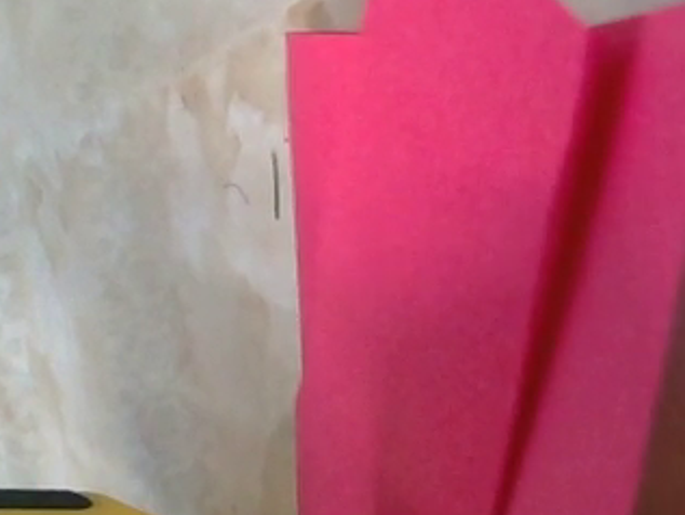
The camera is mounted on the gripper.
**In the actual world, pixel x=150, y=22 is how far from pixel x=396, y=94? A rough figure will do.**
8cm.

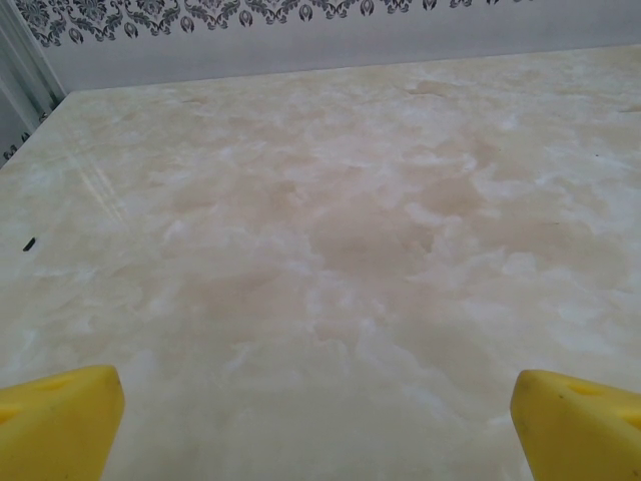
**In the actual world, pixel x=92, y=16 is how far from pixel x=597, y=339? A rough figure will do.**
50cm.

